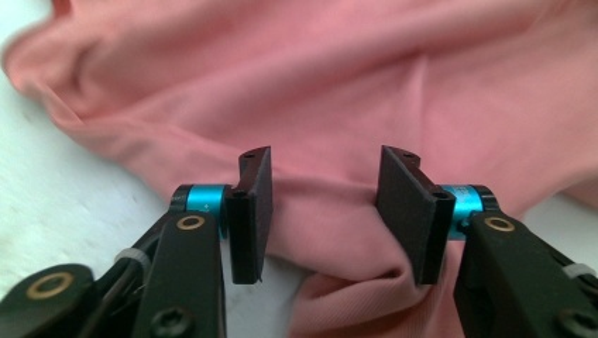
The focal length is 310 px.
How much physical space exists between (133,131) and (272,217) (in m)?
0.057

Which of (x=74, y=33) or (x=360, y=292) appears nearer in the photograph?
(x=360, y=292)

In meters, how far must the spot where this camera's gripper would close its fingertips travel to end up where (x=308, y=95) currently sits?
0.042

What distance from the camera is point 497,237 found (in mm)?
64

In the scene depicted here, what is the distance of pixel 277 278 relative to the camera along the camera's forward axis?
9.3 cm

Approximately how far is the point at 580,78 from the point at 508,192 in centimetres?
9.6

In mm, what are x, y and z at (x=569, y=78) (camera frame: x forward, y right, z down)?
(150, 133, -45)

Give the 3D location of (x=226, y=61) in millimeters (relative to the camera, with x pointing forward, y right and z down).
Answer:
(147, -35, -52)

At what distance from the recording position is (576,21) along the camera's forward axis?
0.174 metres

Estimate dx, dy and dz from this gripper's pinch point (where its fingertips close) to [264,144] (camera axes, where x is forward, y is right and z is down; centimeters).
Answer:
(0.5, -2.3, -1.7)

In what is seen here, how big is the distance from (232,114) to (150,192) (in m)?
0.041

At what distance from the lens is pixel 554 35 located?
16.7cm

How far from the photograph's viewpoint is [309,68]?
12.9cm

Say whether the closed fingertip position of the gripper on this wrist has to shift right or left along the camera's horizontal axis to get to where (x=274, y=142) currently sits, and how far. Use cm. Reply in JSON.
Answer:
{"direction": "left", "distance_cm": 1.9}

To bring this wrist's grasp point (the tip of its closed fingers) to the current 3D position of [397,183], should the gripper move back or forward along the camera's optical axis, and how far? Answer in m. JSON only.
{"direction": "back", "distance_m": 0.027}

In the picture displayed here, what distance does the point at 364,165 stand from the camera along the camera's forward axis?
11.1 cm

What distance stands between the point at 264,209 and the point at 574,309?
0.064 meters

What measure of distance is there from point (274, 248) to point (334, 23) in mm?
128

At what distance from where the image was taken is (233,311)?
100mm

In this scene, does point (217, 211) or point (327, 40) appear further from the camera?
point (327, 40)

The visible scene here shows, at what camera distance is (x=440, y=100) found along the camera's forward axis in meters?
0.135

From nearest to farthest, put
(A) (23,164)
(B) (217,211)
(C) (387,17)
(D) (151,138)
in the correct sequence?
(B) (217,211)
(D) (151,138)
(A) (23,164)
(C) (387,17)

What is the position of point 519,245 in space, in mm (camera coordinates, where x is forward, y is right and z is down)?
(62, 45, 16)

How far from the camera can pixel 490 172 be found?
11.0 cm

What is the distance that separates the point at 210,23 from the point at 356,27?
2.78 inches

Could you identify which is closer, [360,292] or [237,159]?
[360,292]

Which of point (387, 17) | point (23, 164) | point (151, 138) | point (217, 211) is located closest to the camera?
point (217, 211)
